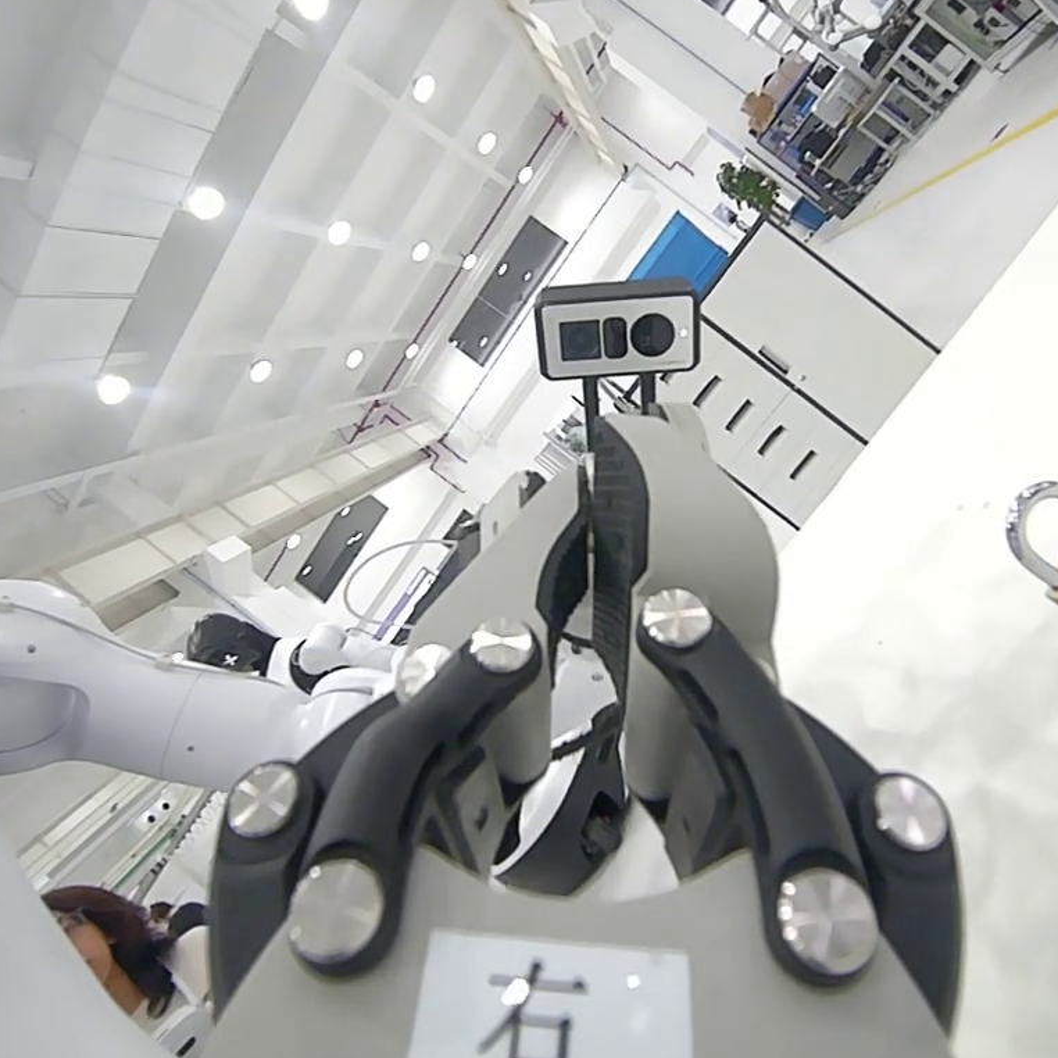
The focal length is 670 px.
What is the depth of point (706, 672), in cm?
7.6
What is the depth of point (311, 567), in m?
6.62
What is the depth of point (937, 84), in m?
5.40
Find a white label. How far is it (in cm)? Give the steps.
Position in the image: (515, 1022)
Edges: (416, 1013), (691, 1039)
Span in the image = sqrt((691 - 416)^2 + (1039 - 1013)^2) = 276 px
Real span: about 2.2 cm
Depth = focal length * real span / span in the image = 670 * 2.2 / 276 = 5.3 cm
